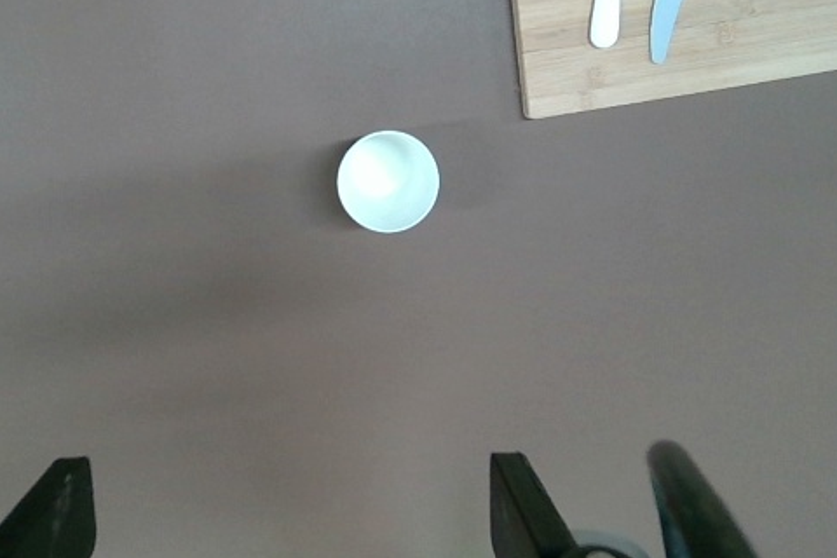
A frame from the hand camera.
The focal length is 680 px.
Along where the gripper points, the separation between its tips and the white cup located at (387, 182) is 410 mm.
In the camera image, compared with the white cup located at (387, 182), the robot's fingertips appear lower.
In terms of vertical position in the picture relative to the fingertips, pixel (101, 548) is further down.
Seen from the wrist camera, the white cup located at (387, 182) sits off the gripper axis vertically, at 43 mm up.
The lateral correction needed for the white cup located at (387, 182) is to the right.
